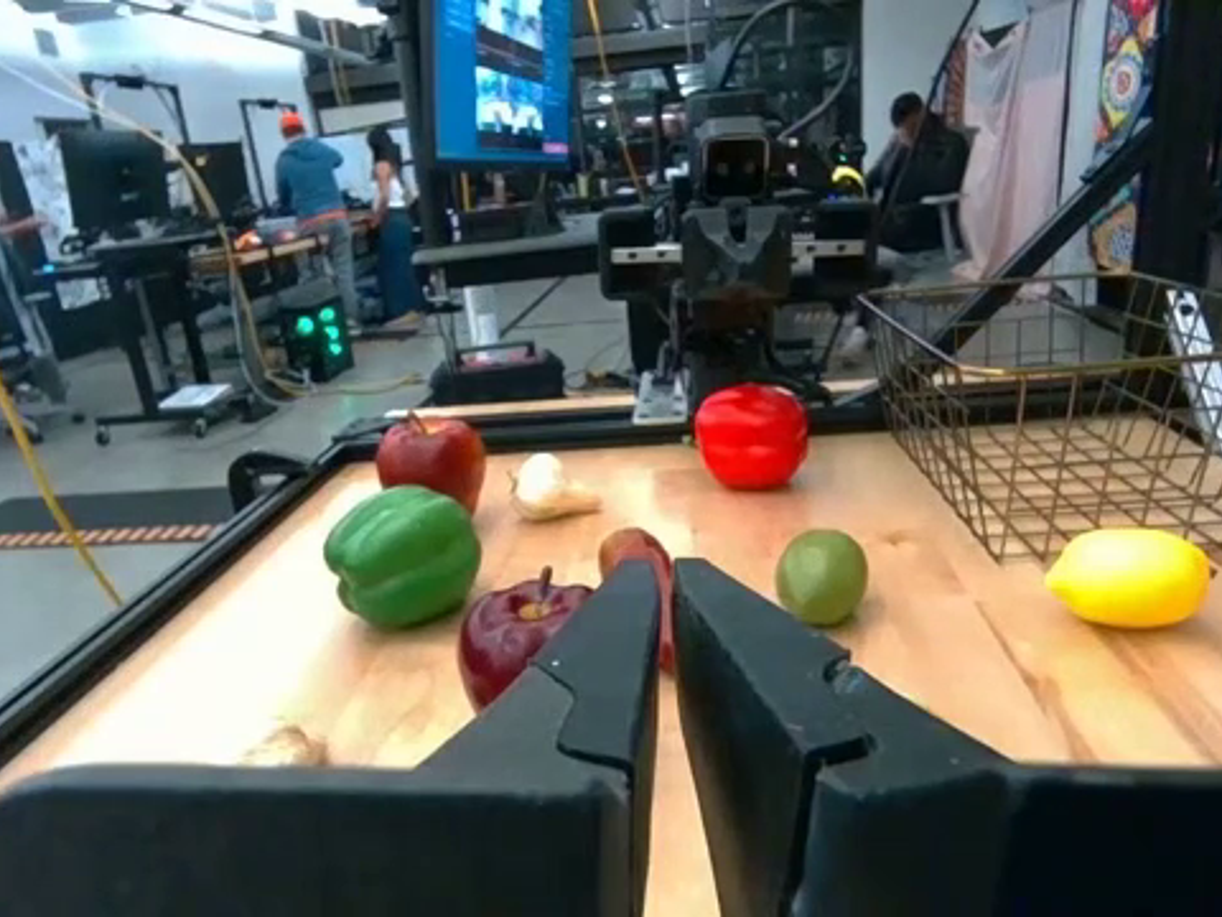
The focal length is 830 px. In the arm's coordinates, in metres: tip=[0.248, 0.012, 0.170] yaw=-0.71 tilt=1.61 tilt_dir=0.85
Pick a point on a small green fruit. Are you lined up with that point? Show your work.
Small green fruit: pixel (818, 569)
Where the gripper would land if it went straight down: below the picture
Gap right in the picture ≈ 0.096 m
Gap up in the picture ≈ 0.304 m
Picture right, in the arm's axes = (cos(yaw), sin(yaw)) = (cos(-0.71), sin(-0.71)) = (0.758, -0.652)
Picture up, in the arm's axes = (-sin(yaw), cos(yaw)) = (0.652, 0.758)
Move = gap right * picture right + gap up * picture up = 0.096 * (0.758, -0.652) + 0.304 * (0.652, 0.758) = (0.271, 0.168) m
Goal = tip + move = (0.248, 0.012) + (0.271, 0.168) = (0.519, 0.180) m
Distance to move = sqrt(0.271^2 + 0.168^2) = 0.319 m
Lined up (within 0.02 m)? 0.319 >= 0.02, so no
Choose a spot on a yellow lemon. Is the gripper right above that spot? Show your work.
Yellow lemon: pixel (1129, 576)
Where the gripper would land if it went straight down: below the picture
Gap right in the picture ≈ 0.242 m
Gap up in the picture ≈ 0.271 m
Picture right, in the arm's axes = (cos(yaw), sin(yaw)) = (cos(-0.71), sin(-0.71)) = (0.758, -0.652)
Picture up, in the arm's axes = (-sin(yaw), cos(yaw)) = (0.652, 0.758)
Move = gap right * picture right + gap up * picture up = 0.242 * (0.758, -0.652) + 0.271 * (0.652, 0.758) = (0.360, 0.048) m
Goal = tip + move = (0.248, 0.012) + (0.360, 0.048) = (0.608, 0.060) m
Distance to move = sqrt(0.360^2 + 0.048^2) = 0.363 m
Lined up (within 0.02 m)? 0.363 >= 0.02, so no
